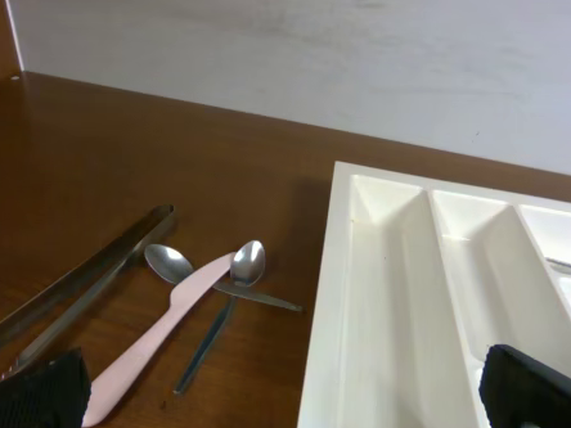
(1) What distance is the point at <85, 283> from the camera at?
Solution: ~31.6 cm
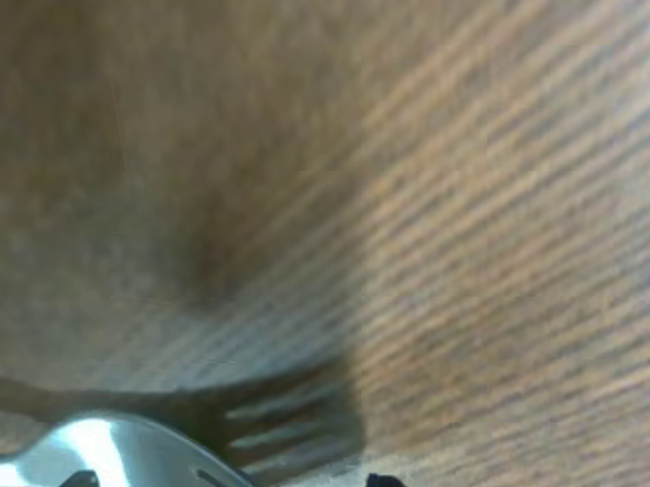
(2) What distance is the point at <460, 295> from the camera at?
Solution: ~8.8 cm
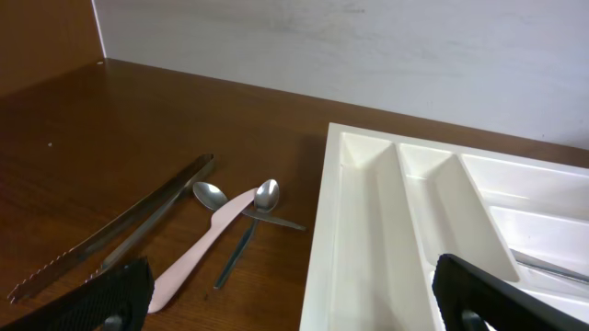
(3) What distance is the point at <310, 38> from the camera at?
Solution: ~55.1 cm
